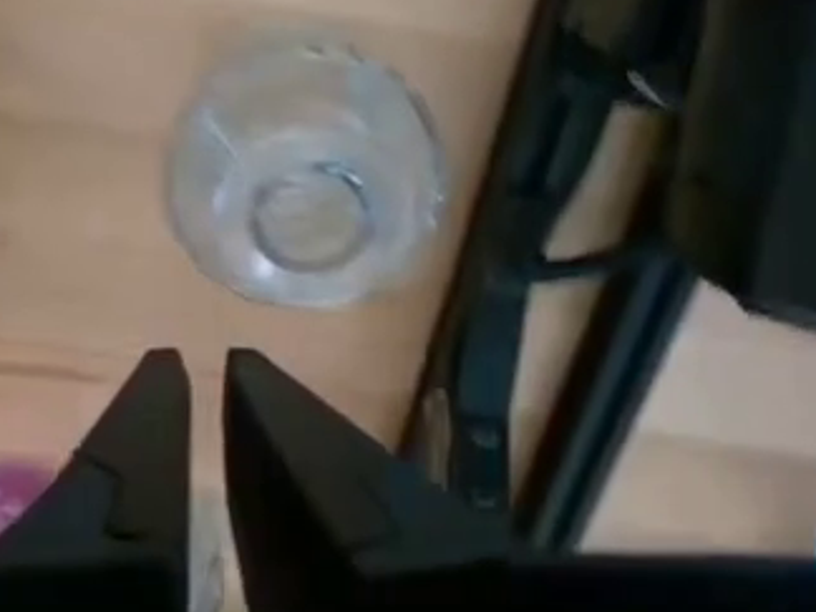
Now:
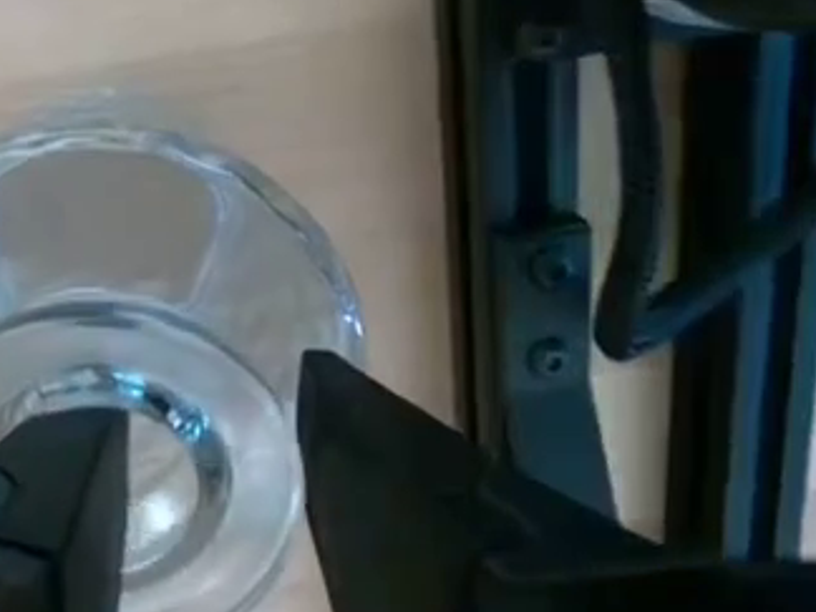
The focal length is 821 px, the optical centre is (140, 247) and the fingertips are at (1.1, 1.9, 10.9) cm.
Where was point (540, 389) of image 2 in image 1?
[497, 290]
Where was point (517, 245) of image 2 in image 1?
[515, 201]
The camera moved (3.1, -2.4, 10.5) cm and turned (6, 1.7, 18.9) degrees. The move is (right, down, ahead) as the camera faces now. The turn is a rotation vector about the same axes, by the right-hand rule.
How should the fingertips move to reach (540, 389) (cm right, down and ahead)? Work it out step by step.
Match in image 1: (497, 290)
Lens distortion: small
Without the rotation = (497, 290) rotated by (-6, -1.7, -18.9) degrees = (479, 261)
Parallax in y = 261 - 389 = -128 px
Pixels from centre = 261 - 247 = 14 px
Depth = (focal length · move down - pixels from centre · move ahead) / parallax = (821 · (-2.4) - 14 · 10.5) / (-128) = (-1970.4 - 147) / (-128) = -2117.4 / (-128) = 16.5 cm
Right of the camera = (x - centre x) · depth / focal length = (540 - 140) · 16.5 / 821 = 8.0 cm
Down from the camera = (y - centre y) · depth / focal length = (389 - 247) · 16.5 / 821 = 2.9 cm
Offset = (right, down, depth) - fingertips = (8.0, 2.9, 16.5) - (1.1, 1.9, 10.9) = (6.9, 1.0, 5.6) cm
If I closed now, would that point be between the fingertips? no
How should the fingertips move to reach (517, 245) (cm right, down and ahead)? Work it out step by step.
Match in image 1: (515, 201)
Lens distortion: small
Without the rotation = (515, 201) rotated by (-6, -1.7, -18.9) degrees = (463, 173)
Parallax in y = 173 - 245 = -72 px
Pixels from centre = 173 - 247 = -74 px
Depth = (focal length · move down - pixels from centre · move ahead) / parallax = (821 · (-2.4) - (-74) · 10.5) / (-72) = (-1970.4 - (-777)) / (-72) = -1193.4 / (-72) = 16.6 cm
Right of the camera = (x - centre x) · depth / focal length = (517 - 140) · 16.6 / 821 = 7.6 cm
Down from the camera = (y - centre y) · depth / focal length = (245 - 247) · 16.6 / 821 = 0.0 cm
Offset = (right, down, depth) - fingertips = (7.6, 0.0, 16.6) - (1.1, 1.9, 10.9) = (6.5, -1.9, 5.7) cm
If I closed now, would that point be between the fingertips? no
